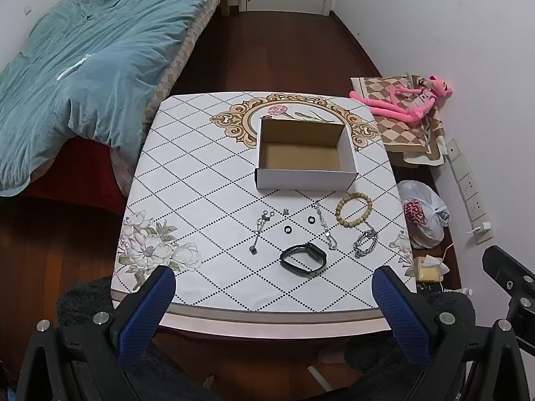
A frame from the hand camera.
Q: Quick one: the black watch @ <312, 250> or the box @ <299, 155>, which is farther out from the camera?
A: The box.
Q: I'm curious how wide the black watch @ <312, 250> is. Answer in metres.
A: 0.05m.
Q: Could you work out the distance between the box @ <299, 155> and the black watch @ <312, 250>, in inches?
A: 8in.
